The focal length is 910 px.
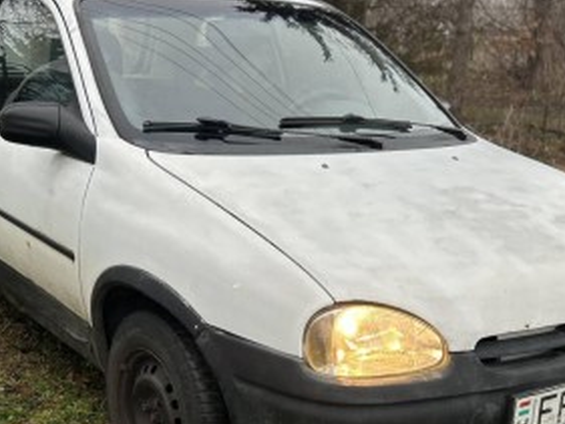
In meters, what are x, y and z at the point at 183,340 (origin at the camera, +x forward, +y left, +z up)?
(2.56, 0.28, -0.37)

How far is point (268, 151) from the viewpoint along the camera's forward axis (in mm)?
2970

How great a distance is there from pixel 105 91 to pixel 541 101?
9.26 metres

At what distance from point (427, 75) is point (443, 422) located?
1313 cm

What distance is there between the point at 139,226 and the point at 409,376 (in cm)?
96

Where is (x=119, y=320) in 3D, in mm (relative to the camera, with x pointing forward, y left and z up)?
(2902, 521, -349)

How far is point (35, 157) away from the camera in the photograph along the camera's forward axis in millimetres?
3320

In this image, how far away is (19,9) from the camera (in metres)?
3.87

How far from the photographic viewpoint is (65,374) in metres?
3.91

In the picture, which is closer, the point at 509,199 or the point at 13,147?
the point at 509,199

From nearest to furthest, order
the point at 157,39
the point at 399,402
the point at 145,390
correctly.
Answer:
1. the point at 399,402
2. the point at 145,390
3. the point at 157,39

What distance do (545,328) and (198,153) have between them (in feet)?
3.87

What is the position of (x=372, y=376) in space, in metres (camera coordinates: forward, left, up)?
(2.21, -0.22, -0.41)

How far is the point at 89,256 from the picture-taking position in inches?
116

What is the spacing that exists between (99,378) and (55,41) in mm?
1406

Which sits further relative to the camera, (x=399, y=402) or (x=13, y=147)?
(x=13, y=147)

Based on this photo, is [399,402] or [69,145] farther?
[69,145]

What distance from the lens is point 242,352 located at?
231 cm

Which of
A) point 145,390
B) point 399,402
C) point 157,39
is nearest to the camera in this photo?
point 399,402

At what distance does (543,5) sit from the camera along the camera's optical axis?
13.9 m

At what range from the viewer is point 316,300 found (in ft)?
7.27

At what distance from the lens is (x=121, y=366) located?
283cm

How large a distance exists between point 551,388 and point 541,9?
40.6 ft
